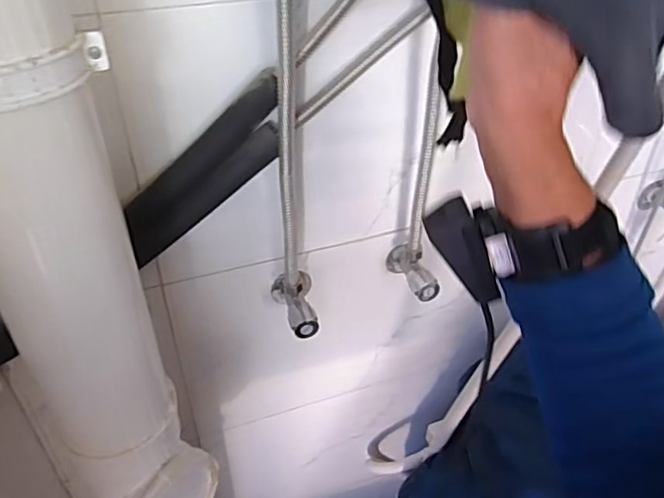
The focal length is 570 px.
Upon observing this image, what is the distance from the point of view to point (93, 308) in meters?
0.460

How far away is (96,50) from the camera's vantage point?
0.377 meters

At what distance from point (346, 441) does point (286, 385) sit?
8.34 inches

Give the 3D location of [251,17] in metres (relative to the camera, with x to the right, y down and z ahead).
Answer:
(-0.074, -0.212, 0.521)

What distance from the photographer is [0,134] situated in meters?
0.345

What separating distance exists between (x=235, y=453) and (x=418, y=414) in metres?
0.332

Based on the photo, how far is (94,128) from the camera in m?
0.406

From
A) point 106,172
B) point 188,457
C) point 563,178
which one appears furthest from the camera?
point 188,457

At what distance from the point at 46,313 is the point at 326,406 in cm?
56.5

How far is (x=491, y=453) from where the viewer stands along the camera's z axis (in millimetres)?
725

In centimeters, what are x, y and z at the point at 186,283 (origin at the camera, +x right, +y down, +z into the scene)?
(-17.4, 4.2, 68.3)

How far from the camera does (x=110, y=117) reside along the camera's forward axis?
1.753 feet

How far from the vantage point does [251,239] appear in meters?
0.681

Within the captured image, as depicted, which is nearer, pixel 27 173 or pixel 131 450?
pixel 27 173

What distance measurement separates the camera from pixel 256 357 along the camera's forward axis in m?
0.796

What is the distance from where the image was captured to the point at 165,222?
588 millimetres

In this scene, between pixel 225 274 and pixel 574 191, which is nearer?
pixel 574 191

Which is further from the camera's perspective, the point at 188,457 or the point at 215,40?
the point at 188,457

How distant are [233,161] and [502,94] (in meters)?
0.351

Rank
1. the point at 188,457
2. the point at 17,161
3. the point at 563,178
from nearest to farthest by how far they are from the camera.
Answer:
the point at 563,178 < the point at 17,161 < the point at 188,457

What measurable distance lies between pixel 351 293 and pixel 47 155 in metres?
0.482

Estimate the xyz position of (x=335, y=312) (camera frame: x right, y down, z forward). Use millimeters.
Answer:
(5, 88, 793)
